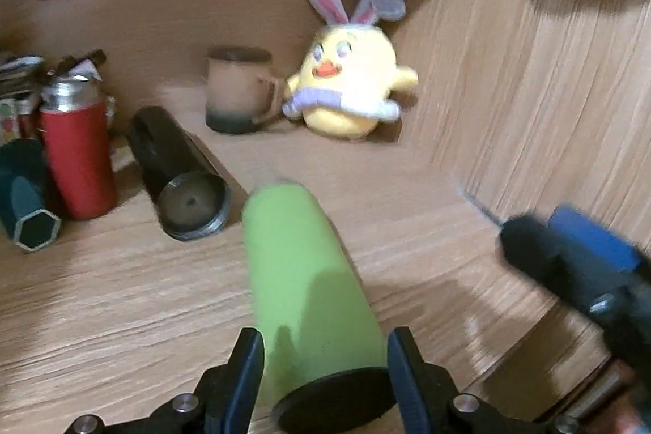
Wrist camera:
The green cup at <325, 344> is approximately 6 cm in width.
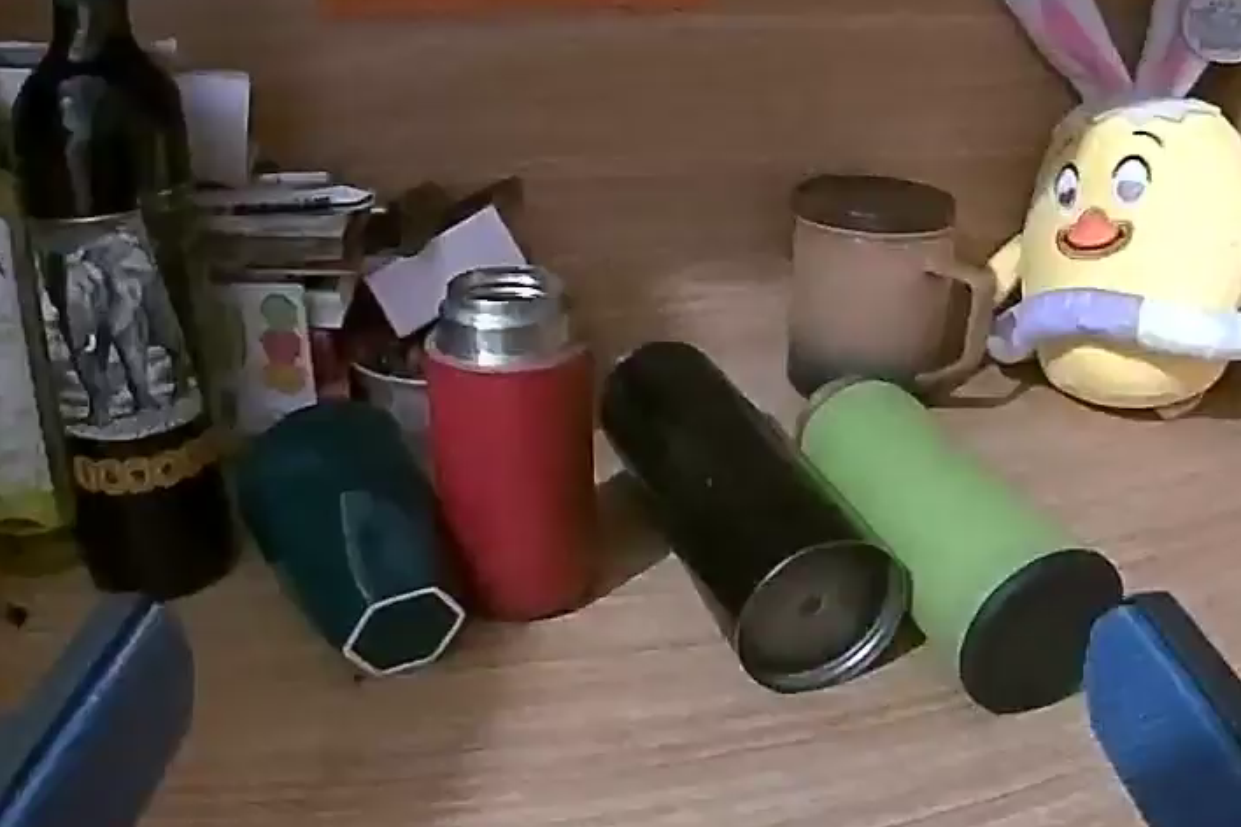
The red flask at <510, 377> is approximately 6 cm in width.
